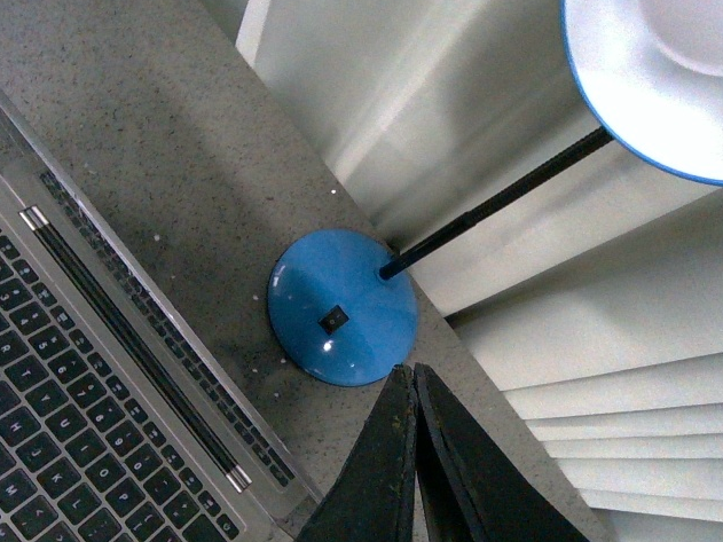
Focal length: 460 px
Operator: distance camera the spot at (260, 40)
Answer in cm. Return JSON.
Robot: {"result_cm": 41.7}
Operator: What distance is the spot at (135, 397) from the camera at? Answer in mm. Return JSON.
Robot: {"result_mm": 294}
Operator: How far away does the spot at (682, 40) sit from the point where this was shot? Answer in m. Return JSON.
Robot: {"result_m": 0.123}
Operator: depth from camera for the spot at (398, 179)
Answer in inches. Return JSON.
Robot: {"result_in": 16.9}
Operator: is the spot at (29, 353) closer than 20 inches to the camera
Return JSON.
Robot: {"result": true}
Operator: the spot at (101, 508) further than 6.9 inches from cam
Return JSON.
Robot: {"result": true}
